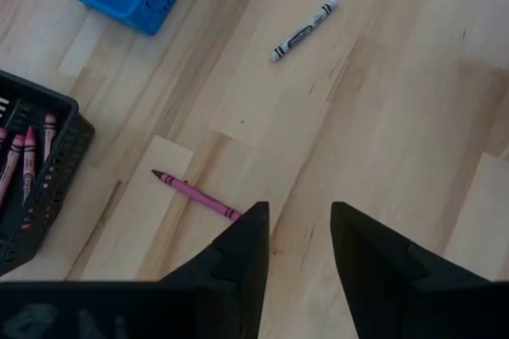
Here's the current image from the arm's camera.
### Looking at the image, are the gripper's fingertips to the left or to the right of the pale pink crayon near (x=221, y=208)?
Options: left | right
right

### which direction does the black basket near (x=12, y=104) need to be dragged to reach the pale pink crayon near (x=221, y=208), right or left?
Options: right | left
right

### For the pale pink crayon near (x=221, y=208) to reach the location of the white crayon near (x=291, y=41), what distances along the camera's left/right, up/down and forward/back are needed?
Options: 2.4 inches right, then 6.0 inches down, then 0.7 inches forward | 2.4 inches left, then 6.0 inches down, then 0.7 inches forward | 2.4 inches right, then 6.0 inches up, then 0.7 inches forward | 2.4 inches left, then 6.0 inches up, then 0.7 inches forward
2.4 inches right, then 6.0 inches up, then 0.7 inches forward

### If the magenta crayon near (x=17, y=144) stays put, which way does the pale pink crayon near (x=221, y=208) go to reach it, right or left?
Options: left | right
left

